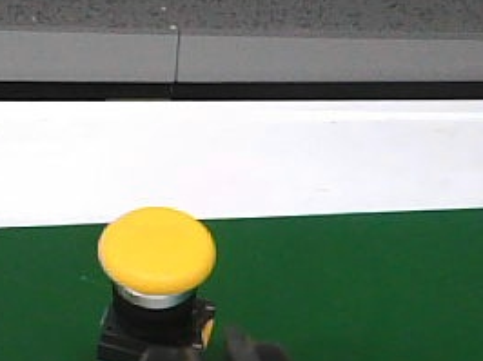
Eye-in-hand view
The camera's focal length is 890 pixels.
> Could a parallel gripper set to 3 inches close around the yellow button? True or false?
true
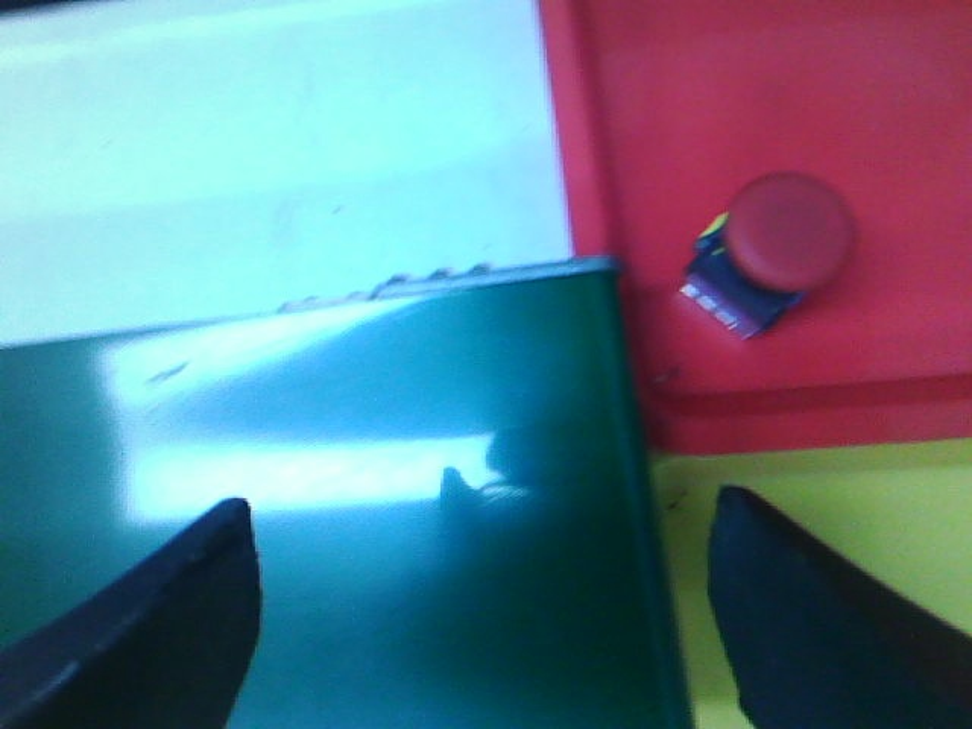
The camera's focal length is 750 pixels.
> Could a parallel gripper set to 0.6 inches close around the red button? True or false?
false
